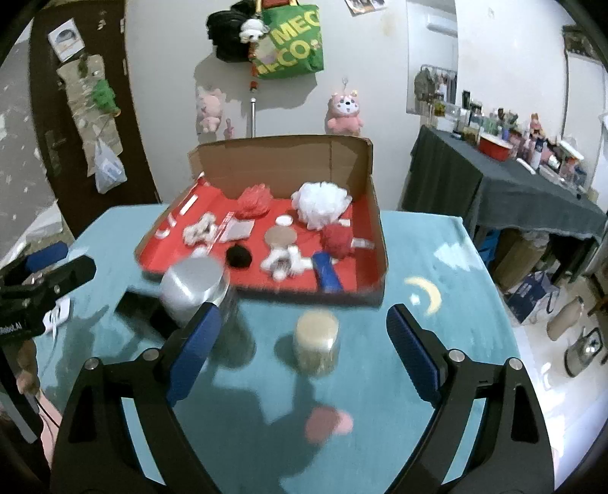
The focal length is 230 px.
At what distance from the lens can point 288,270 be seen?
1.060 feet

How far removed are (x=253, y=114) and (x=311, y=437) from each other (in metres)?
1.291

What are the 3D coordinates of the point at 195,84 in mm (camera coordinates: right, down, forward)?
(-634, -935, 1050)

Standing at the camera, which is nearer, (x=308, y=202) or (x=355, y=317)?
(x=355, y=317)

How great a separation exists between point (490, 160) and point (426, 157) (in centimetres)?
37.8

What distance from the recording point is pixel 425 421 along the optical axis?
16.0cm

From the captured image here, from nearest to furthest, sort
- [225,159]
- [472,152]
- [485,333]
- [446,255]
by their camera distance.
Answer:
[485,333]
[446,255]
[225,159]
[472,152]

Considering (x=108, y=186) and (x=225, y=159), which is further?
(x=108, y=186)

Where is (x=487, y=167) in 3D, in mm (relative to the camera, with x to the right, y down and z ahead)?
(645, -262, 598)

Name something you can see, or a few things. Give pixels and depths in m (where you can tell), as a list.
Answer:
- white plush (283, 260): 0.337 m
- blue roll (326, 272): 0.308 m
- pink blob (328, 422): 0.177 m
- dark-covered cluttered table (512, 189)

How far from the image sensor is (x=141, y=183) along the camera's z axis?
1399 millimetres

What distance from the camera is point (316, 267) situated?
12.79 inches

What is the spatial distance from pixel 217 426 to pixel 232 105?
4.586 feet

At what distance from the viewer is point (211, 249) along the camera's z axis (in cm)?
38.0

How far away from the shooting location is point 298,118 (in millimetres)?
1153

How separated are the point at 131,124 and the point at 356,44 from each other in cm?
150.2

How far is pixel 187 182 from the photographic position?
1.512 metres

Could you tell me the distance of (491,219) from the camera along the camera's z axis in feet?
2.006
